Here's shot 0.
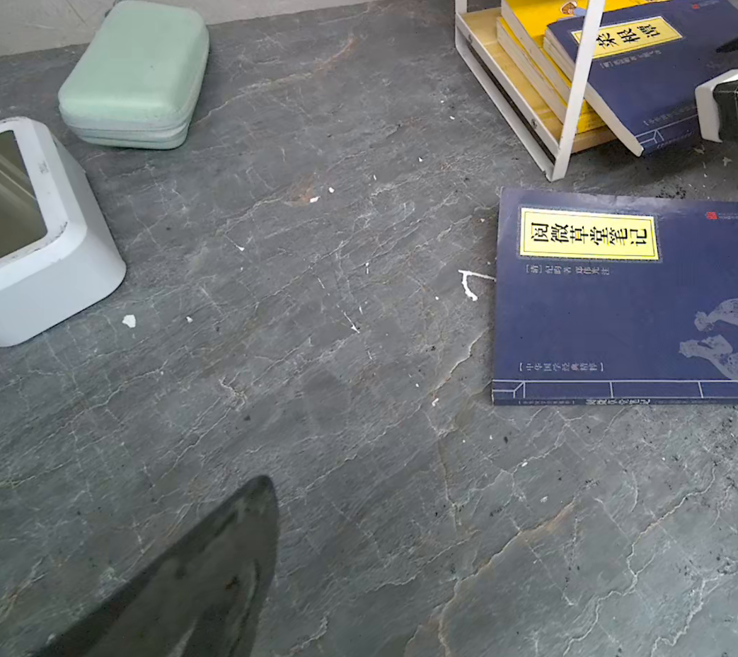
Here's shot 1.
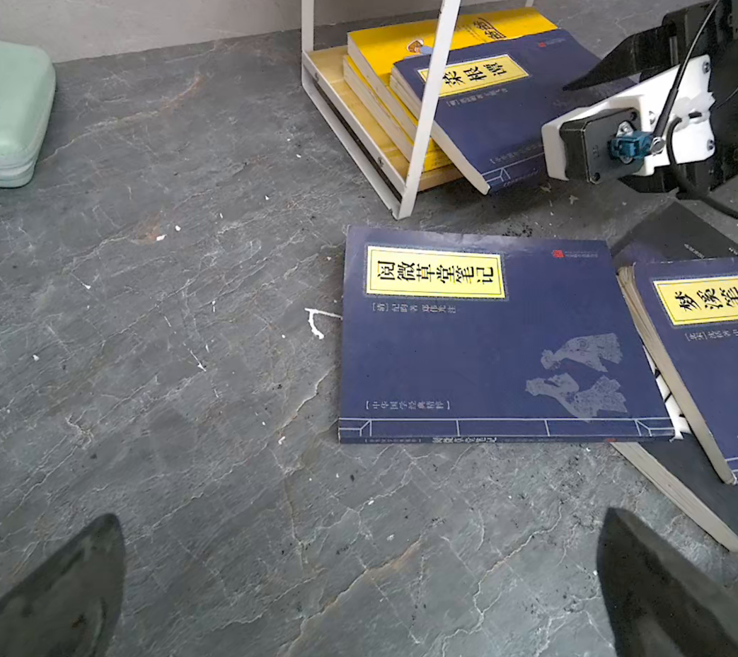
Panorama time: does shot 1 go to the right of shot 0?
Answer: yes
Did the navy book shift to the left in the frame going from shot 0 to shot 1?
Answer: yes
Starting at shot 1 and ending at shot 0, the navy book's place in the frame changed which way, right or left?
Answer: right
